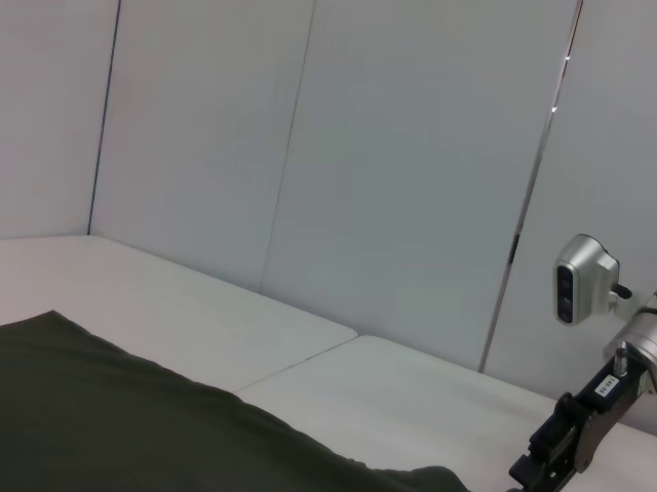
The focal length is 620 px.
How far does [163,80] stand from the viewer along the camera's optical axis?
40.01 inches

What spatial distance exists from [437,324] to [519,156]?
249mm

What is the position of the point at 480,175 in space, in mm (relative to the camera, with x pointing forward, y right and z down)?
(817, 208, -96)

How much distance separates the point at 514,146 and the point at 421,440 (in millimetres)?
396

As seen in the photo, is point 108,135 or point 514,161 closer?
point 514,161

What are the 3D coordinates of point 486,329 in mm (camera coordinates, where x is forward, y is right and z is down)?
(837, 220, 108)

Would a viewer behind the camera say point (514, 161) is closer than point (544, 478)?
No

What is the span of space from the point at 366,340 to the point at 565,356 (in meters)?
0.256

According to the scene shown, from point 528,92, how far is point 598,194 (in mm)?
152

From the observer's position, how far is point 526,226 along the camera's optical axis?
800 millimetres

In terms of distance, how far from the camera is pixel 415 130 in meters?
0.849

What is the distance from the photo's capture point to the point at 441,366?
83.3 centimetres

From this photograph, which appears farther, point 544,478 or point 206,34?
point 206,34

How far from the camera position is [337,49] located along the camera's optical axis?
88.5 centimetres

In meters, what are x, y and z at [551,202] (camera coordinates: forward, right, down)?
(0.783, 0.287, -0.058)

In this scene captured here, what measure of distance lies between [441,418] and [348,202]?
35.5cm

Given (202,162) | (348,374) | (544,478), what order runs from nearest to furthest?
(544,478), (348,374), (202,162)

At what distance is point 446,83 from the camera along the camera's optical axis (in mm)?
825

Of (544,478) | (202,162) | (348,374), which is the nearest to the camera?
(544,478)

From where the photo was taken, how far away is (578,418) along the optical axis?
1.636 ft

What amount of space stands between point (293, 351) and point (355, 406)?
0.472ft

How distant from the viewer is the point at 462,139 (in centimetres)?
82.3

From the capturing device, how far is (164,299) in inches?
33.70
